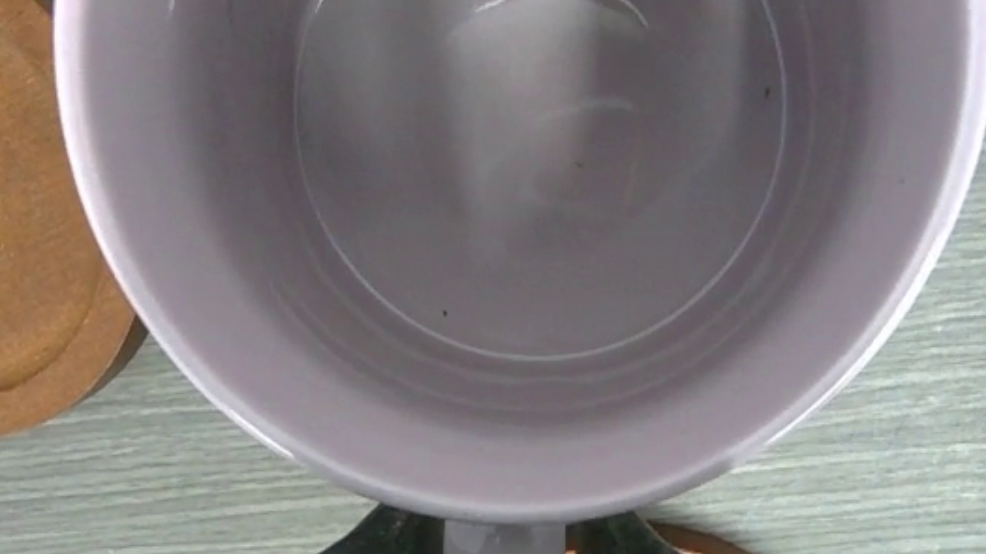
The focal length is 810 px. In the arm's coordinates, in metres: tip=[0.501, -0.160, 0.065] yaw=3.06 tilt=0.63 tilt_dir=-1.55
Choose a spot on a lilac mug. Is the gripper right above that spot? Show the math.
Lilac mug: at (523, 188)
Going straight down, the gripper lands at: (506, 487)
Error right in the image ~ 0.003 m
Error up in the image ~ 0.053 m
Image right, in the arm's axes = (cos(yaw), sin(yaw)) = (cos(3.06), sin(3.06)) = (-0.997, 0.082)
Image up, in the arm's axes = (-sin(yaw), cos(yaw)) = (-0.082, -0.997)
Move = error right * image right + error up * image up = 0.003 * (-0.997, 0.082) + 0.053 * (-0.082, -0.997) = (-0.007, -0.053) m
Target = tip + move = (0.501, -0.160) + (-0.007, -0.053) = (0.494, -0.213) m
Length of the move = sqrt((-0.007)**2 + (-0.053)**2) = 0.053 m
Lined up (within 0.02 m)? 0.053 >= 0.02, so no
